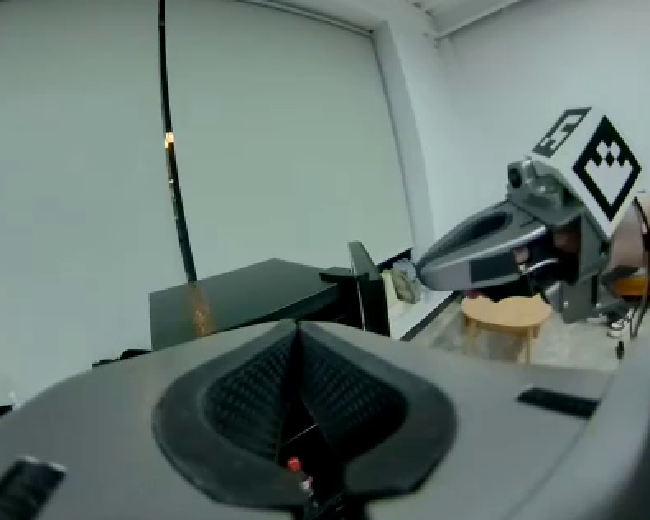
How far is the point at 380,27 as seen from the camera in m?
1.621

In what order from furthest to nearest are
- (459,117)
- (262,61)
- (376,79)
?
(459,117), (376,79), (262,61)

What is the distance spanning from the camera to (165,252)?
3.491 ft

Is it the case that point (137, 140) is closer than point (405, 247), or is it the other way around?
point (137, 140)

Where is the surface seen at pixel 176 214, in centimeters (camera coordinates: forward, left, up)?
(106.6, 71.7, 19.6)

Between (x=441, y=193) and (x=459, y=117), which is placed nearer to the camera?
(x=441, y=193)

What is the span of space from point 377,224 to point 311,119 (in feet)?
3.062

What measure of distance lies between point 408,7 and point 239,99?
2.189 m

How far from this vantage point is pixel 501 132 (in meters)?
2.199

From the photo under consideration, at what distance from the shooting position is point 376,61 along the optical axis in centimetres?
177.6

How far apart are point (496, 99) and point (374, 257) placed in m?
2.237

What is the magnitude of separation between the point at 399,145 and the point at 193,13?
1865 millimetres

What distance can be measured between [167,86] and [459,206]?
2667 mm

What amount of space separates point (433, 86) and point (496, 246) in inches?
106.57

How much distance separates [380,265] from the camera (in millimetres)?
2040

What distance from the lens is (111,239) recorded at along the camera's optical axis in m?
0.898

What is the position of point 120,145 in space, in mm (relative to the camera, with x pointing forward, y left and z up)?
(843, 950, 489)

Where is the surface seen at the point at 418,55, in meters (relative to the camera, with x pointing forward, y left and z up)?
(1.868, -1.002, 1.952)

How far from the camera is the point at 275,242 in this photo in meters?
1.395

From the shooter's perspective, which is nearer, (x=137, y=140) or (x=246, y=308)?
(x=246, y=308)

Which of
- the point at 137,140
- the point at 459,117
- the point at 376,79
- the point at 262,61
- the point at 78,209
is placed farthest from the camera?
the point at 459,117

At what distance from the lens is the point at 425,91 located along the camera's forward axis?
191.9 centimetres

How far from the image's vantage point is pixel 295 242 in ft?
4.839
